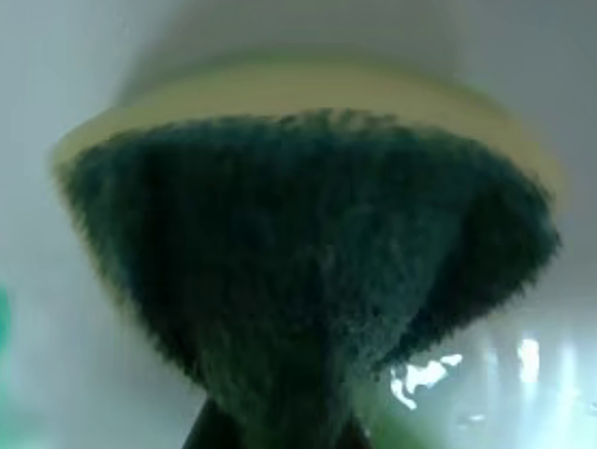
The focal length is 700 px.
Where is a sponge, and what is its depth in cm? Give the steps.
Pixel: (308, 196)
Opposite edges: (149, 337), (467, 91)
Size in the image = √((467 − 149)² + (337 − 91)²) = 402 px
Real size ≈ 5.5 cm
Distance = focal length × real size ÷ size in the image = 700 × 5.5 ÷ 402 = 9.6 cm
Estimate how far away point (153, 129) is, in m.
0.091
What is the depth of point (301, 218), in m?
0.089
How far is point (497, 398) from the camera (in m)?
0.111
